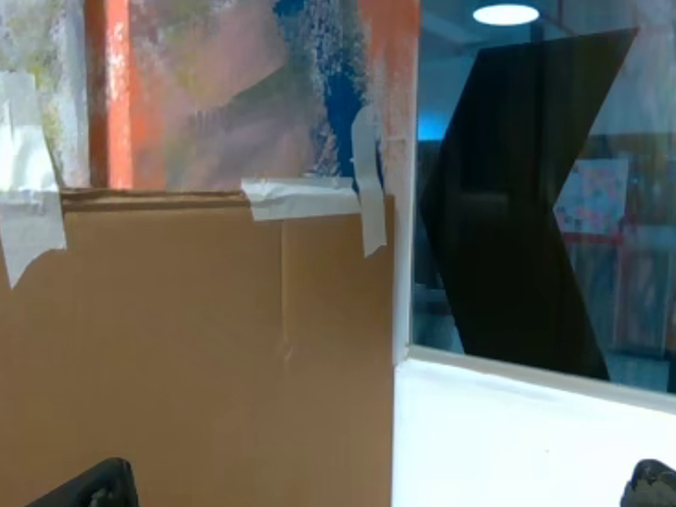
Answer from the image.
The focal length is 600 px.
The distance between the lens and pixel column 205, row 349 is 25 in.
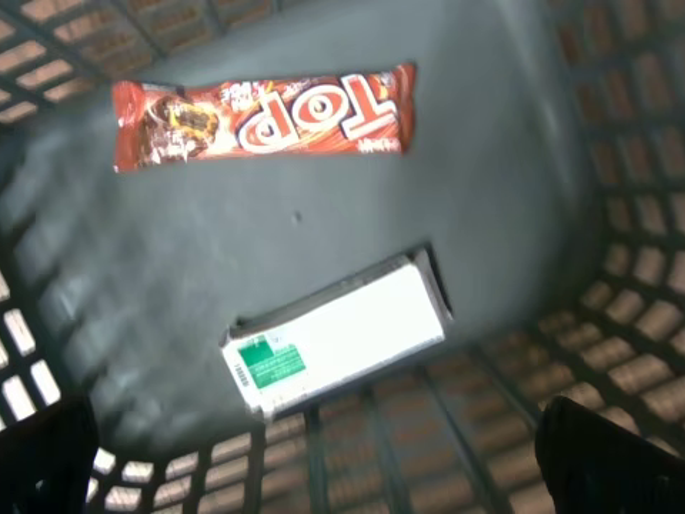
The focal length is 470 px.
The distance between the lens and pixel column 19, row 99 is 9 in.
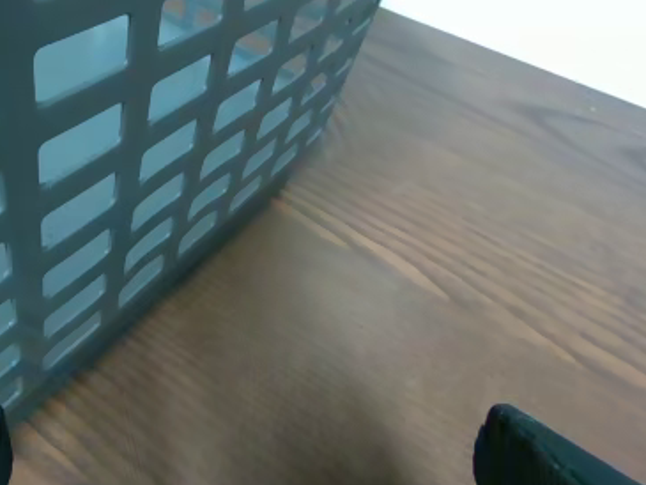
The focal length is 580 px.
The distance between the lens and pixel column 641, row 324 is 14 in.
